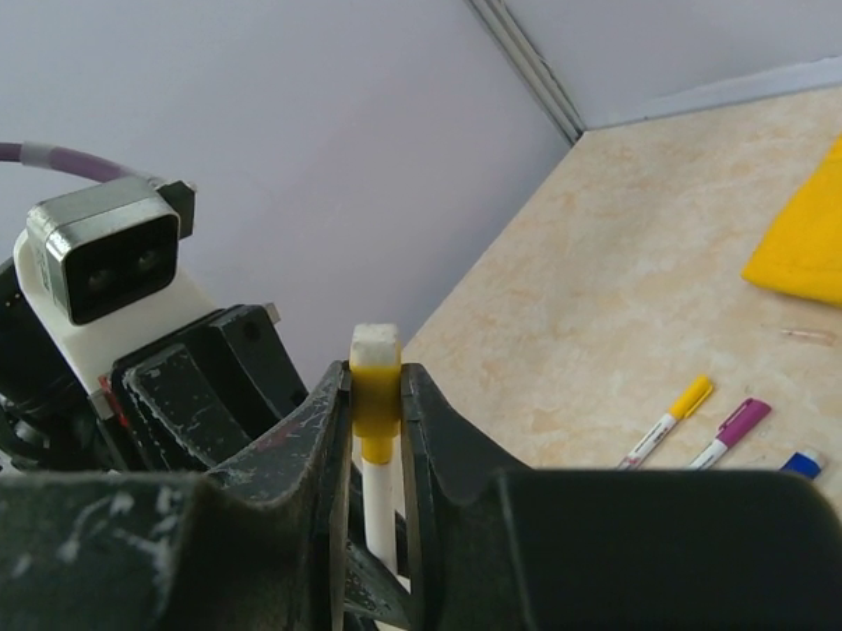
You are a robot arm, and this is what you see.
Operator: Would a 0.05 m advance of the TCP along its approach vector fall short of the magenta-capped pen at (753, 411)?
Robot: yes
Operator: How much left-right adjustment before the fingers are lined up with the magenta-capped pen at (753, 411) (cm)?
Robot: 25.5 right
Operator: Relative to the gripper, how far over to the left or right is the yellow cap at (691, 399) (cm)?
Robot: 23.4 right
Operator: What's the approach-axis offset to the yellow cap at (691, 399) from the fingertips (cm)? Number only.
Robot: 13.0
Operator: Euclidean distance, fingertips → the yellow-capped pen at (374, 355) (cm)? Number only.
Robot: 1.3
